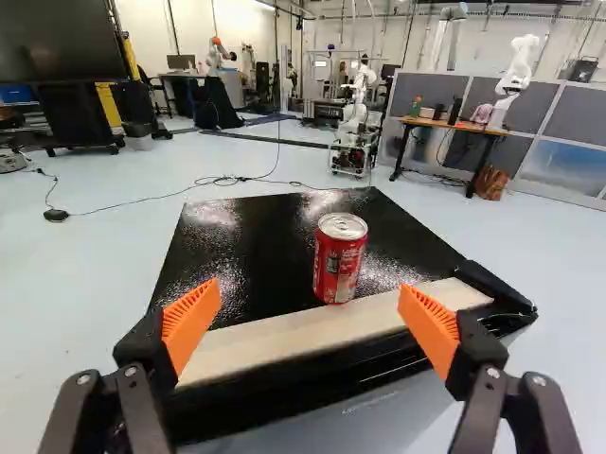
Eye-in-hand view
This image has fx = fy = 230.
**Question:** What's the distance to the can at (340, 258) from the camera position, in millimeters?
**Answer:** 241

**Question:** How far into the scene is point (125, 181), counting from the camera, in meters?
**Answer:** 2.495

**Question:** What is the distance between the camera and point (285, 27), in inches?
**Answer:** 271.1

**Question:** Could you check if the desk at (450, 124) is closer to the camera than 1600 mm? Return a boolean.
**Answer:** false

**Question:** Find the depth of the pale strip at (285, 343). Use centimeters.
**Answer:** 24.7

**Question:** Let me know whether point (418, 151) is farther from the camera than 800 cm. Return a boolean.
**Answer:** false

